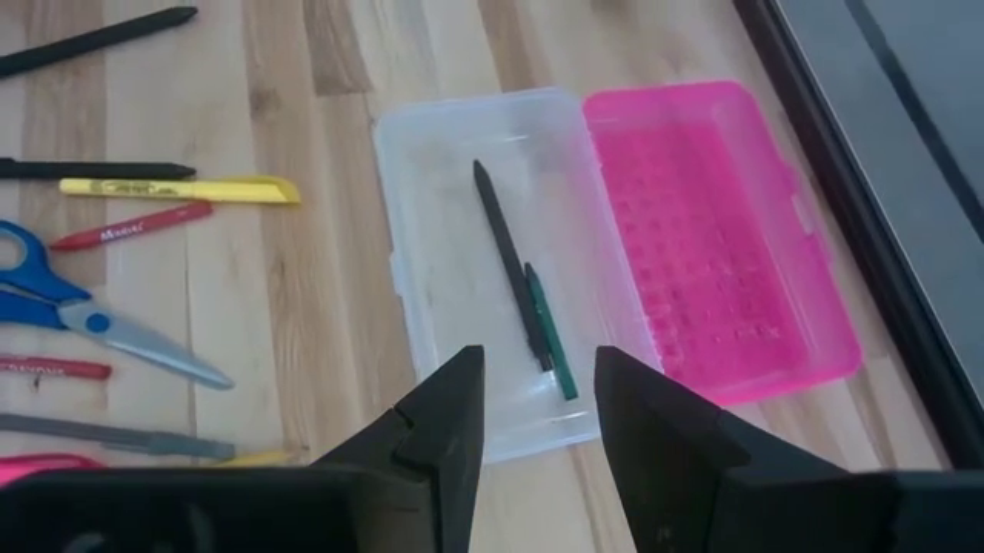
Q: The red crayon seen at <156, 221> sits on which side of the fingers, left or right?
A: left
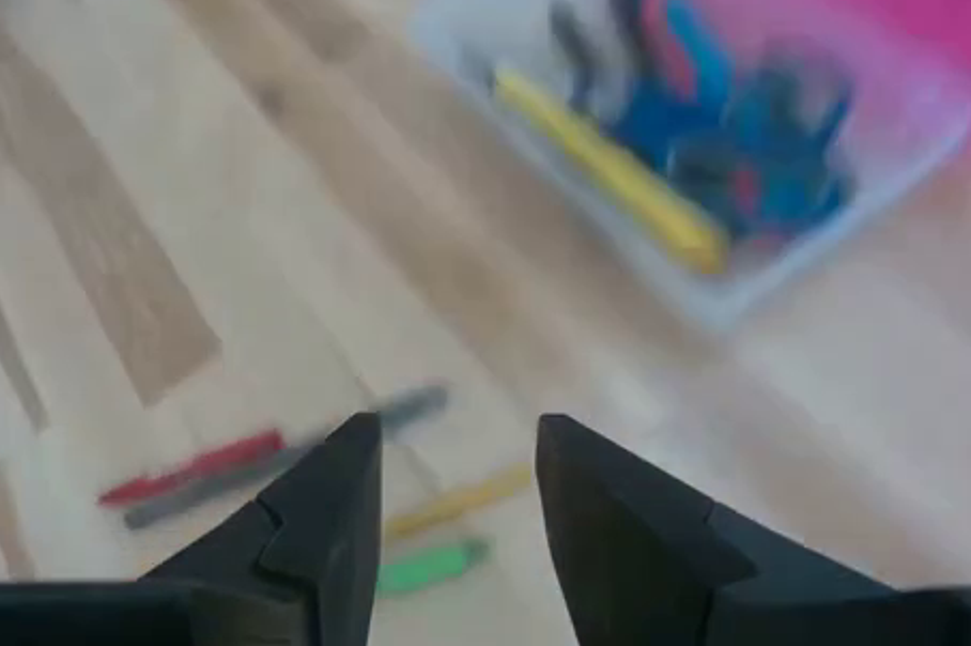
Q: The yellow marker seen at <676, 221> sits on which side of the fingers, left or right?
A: right
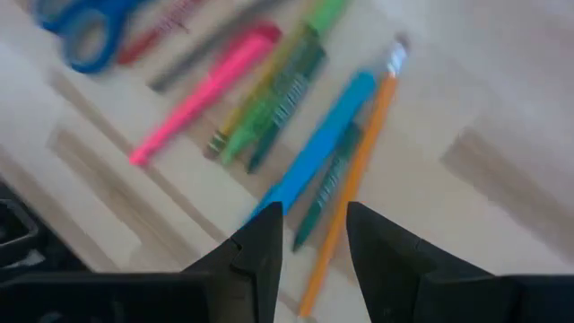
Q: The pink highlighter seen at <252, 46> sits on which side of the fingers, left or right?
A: left
